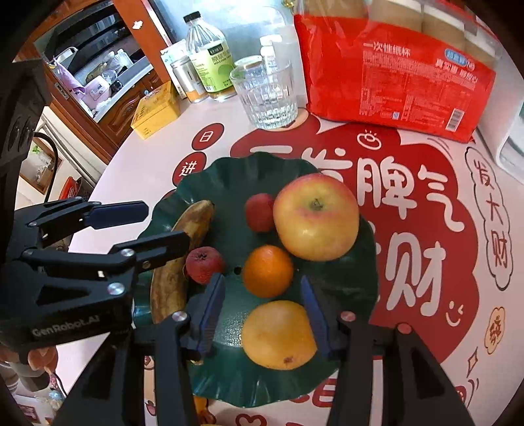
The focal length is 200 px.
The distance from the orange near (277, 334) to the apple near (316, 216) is 7.7 cm.
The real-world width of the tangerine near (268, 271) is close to 3.7 cm.
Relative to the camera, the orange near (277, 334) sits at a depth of 10.7 cm.
